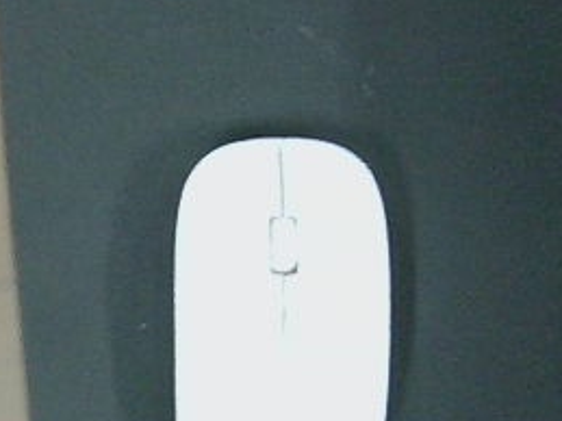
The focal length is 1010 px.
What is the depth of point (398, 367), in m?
0.298
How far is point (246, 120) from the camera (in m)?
0.278
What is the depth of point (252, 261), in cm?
26.5
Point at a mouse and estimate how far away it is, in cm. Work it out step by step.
Position in the image: (281, 244)
Endpoints: (174, 329), (389, 329)
Size in the image = 389 - 174 = 215 px
True size ≈ 5.8 cm
Distance from the camera = focal length * true size / size in the image = 1010 * 5.8 / 215 = 27.2 cm
